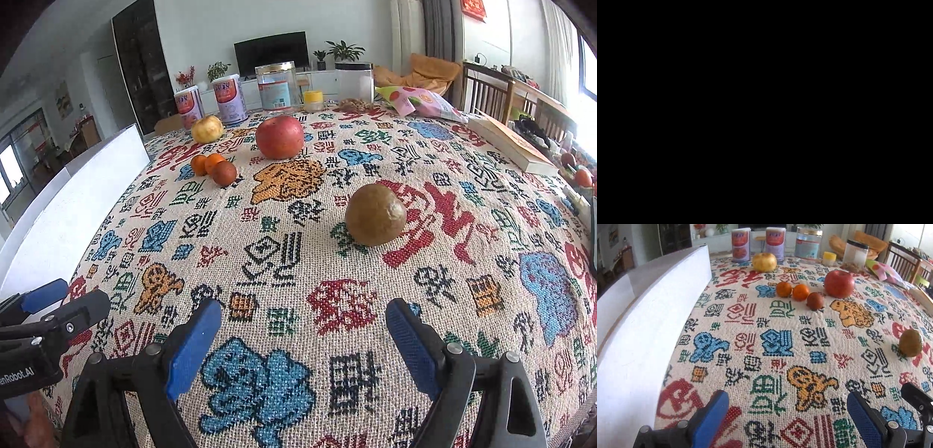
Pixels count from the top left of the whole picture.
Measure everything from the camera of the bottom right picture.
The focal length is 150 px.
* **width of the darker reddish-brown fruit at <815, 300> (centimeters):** 3.0
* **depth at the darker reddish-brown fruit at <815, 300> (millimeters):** 250
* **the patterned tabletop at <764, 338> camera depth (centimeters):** 21.0
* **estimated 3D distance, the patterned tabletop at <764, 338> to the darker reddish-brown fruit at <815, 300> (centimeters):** 11.3
